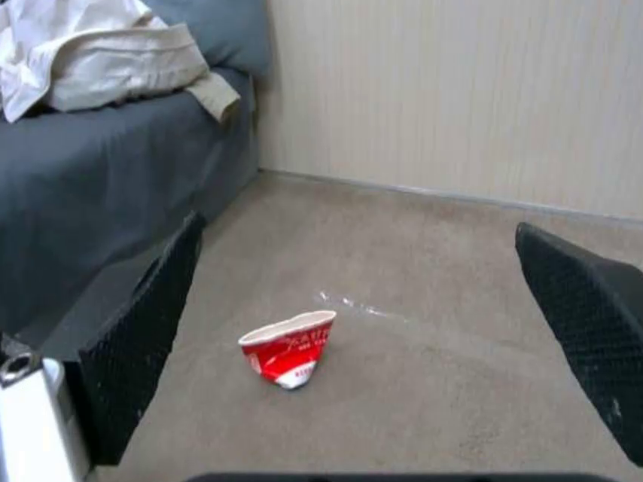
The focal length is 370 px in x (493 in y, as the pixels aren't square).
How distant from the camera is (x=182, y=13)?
940 millimetres

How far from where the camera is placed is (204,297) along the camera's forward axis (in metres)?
0.801

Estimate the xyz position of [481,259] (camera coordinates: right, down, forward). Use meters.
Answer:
(0.358, 0.032, 0.814)

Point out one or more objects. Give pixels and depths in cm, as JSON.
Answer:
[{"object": "crushed red cup", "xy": [291, 348], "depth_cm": 61.7}]

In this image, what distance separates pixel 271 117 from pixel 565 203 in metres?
0.841

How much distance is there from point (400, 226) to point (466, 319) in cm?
29.9

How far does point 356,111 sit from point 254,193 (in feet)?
1.174

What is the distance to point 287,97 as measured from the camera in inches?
43.60

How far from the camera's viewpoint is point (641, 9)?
0.730 m

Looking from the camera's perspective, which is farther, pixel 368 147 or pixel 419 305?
pixel 368 147

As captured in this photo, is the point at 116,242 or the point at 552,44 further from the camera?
the point at 552,44

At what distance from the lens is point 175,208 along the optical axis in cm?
83.2

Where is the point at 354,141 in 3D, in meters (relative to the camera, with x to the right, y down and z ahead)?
(0.096, -0.217, 1.077)

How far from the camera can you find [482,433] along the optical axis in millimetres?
522

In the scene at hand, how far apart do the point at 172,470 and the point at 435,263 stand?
0.586 metres

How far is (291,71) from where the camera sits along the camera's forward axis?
1.070 metres

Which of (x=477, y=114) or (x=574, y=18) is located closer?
(x=574, y=18)

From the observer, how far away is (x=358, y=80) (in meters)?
1.008
